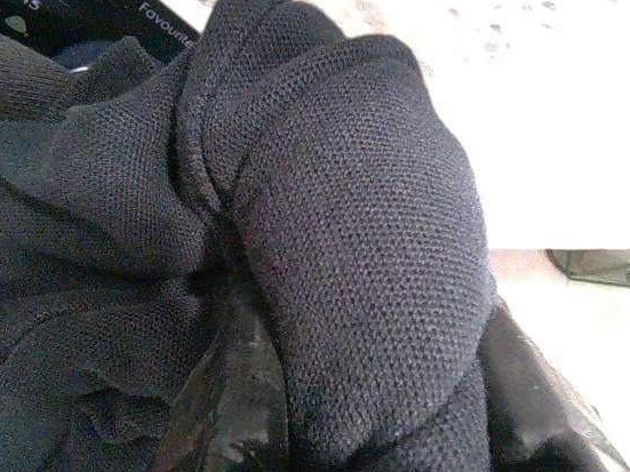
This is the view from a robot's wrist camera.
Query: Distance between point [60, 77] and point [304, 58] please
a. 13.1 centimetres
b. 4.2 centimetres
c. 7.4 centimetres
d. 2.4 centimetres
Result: c
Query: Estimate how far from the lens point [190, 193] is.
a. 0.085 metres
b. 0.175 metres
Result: a
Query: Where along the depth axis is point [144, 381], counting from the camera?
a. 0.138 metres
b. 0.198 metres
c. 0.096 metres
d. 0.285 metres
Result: c
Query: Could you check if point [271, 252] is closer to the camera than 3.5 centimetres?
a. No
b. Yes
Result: a
